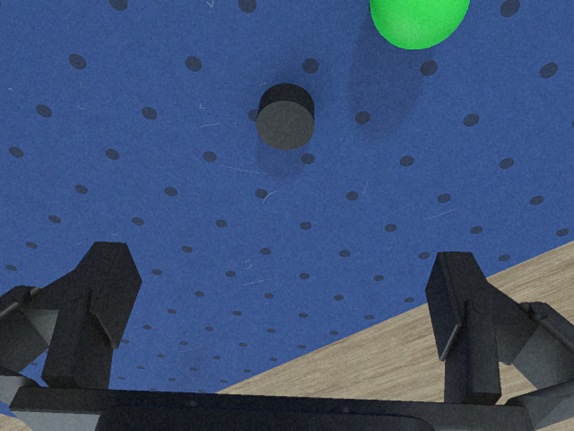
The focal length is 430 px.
[request] How much further from the camera does point 126,194 appear to be than point 30,118? I need it in centimetres. Number only.
[reply] 3.8
[request] Check if the cap seen at 285,117 is closer to camera than point 259,269. Write 1 for yes and 0 for no.
[reply] 1
[request] Depth estimate for point 244,43, please. I need it in centimetres. Number only.
[reply] 20.0
[request] I want to know how far point 230,185 is from the camera. I need it in centimetres. Number only.
[reply] 26.4
